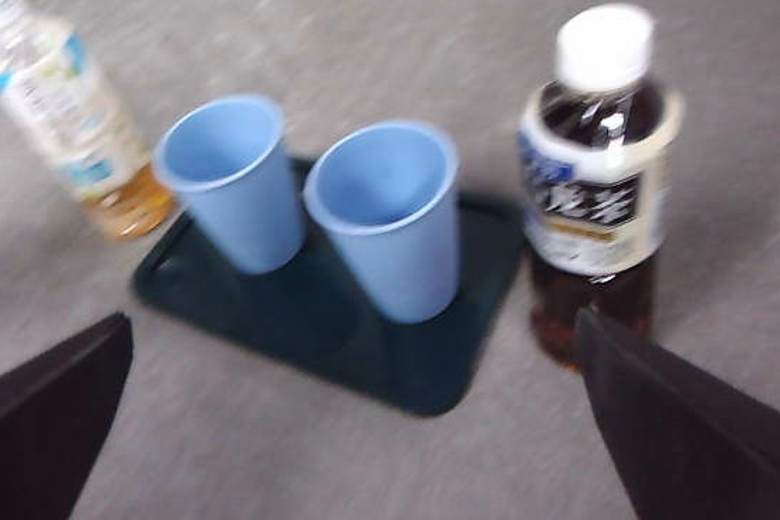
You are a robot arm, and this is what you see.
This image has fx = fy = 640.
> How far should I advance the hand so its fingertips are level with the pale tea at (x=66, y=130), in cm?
32.9 centimetres
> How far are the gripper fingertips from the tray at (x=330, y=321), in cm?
31.2 centimetres
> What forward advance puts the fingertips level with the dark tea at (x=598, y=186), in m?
0.128 metres
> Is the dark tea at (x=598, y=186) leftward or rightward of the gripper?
Right
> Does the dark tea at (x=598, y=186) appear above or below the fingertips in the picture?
Above
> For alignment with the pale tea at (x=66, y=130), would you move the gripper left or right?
Left
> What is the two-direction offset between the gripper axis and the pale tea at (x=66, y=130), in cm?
Left: 20.2 centimetres, then down: 6.1 centimetres
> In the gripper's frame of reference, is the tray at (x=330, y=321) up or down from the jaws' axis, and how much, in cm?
Down: 17.3 centimetres
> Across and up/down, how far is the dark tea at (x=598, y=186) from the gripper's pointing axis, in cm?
Right: 9.5 centimetres, then down: 2.2 centimetres
